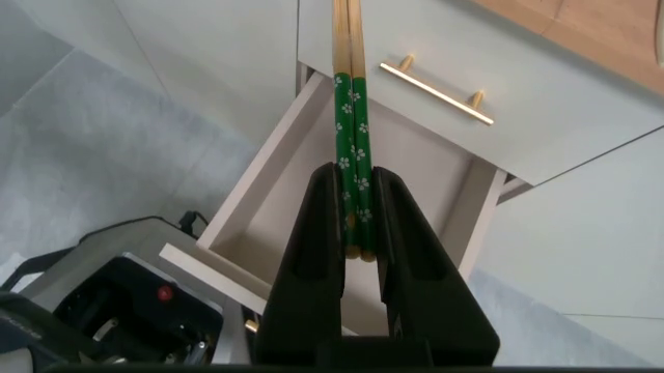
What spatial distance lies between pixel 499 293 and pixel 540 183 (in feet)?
1.926

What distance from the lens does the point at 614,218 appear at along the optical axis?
0.454 m

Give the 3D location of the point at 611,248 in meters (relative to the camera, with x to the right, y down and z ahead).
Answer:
(0.441, 0.099, 0.526)

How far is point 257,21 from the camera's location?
421 millimetres

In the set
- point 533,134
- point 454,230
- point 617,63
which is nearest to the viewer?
point 617,63

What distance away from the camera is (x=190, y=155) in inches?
38.89

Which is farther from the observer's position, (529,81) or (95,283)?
(95,283)

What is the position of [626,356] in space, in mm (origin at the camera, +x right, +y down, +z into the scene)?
(791, 460, 900)

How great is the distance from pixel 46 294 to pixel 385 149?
0.699 metres

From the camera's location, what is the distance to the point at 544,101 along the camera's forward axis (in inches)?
13.21

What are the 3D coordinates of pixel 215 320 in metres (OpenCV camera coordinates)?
(-0.227, 0.267, 0.666)

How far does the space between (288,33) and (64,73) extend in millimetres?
1003

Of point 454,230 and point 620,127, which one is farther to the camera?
point 454,230

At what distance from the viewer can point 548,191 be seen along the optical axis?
465 millimetres

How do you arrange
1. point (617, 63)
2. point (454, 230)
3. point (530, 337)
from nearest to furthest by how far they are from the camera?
point (617, 63) < point (454, 230) < point (530, 337)

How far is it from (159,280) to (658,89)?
0.772 m

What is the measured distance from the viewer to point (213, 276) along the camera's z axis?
15.66 inches

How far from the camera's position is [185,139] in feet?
3.283

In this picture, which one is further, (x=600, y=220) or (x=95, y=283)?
(x=95, y=283)

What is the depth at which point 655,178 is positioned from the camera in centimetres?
36.1

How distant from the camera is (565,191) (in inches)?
17.63

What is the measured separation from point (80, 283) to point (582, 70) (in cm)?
83.7

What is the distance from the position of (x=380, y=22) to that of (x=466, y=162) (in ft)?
1.252
